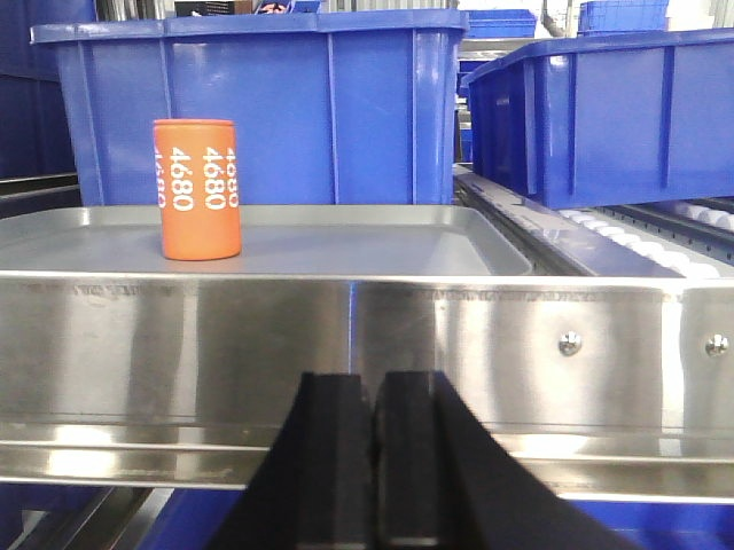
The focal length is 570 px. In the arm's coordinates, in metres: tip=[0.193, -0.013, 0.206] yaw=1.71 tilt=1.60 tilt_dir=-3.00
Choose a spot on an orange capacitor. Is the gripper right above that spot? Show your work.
Orange capacitor: pixel (196, 189)
Going straight down, the gripper lands at: (367, 397)
Offset right in the picture ≈ -0.097 m
Offset up in the picture ≈ 0.219 m
Picture right, in the arm's axes = (cos(yaw), sin(yaw)) = (cos(1.71), sin(1.71)) = (-0.139, 0.990)
Picture up, in the arm's axes = (-sin(yaw), cos(yaw)) = (-0.990, -0.139)
Move = offset right × picture right + offset up × picture up = -0.097 × (-0.139, 0.990) + 0.219 × (-0.990, -0.139) = (-0.203, -0.126) m
New position = tip + move = (0.193, -0.013) + (-0.203, -0.126) = (-0.010, -0.139) m
Distance to move = √((-0.203)² + (-0.126)²) = 0.239 m
Lined up (within 0.02 m)? 0.239 ≥ 0.02, so no
